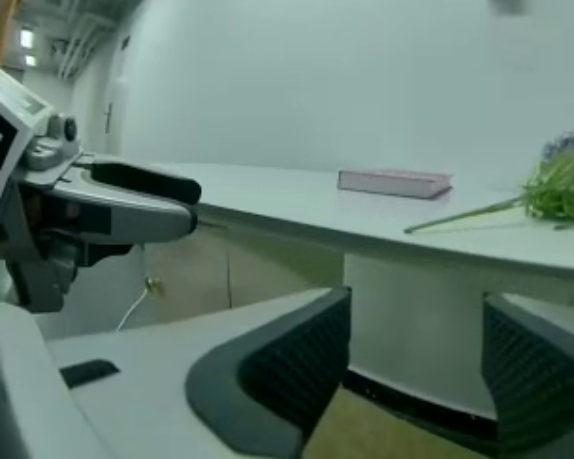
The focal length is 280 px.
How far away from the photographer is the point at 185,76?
5.289 ft

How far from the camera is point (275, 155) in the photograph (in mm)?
1065

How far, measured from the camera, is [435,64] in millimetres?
571

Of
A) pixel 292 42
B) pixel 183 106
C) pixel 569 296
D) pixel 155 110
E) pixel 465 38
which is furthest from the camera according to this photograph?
pixel 155 110

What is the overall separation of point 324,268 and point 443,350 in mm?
483

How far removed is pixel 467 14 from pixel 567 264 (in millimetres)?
723

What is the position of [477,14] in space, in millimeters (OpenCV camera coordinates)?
(432, -537, 457)

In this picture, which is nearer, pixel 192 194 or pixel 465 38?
pixel 192 194

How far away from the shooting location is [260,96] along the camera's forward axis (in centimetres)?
109.8

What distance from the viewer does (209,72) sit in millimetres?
1393

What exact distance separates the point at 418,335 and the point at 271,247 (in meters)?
0.559

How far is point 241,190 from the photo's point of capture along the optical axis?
0.418m

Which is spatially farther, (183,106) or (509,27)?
(183,106)

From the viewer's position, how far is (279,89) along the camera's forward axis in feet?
3.321

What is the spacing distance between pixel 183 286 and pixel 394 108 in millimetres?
637

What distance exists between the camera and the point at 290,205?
32.4cm

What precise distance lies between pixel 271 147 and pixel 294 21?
1.609 ft

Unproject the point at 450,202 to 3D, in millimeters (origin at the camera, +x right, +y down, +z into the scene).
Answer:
(220, -30, 345)

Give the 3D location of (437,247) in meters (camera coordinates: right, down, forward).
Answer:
(0.102, 0.017, 0.181)

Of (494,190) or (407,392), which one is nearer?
(494,190)

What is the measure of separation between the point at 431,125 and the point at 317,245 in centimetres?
55.7

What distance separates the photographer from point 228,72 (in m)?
1.262

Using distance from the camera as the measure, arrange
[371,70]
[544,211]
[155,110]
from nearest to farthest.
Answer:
[544,211] < [371,70] < [155,110]
